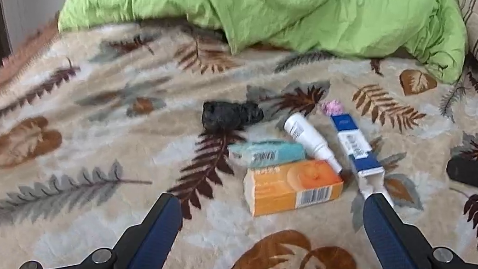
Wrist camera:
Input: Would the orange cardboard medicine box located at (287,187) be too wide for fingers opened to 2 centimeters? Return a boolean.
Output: true
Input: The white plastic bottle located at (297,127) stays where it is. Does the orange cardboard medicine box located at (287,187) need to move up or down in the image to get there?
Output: up
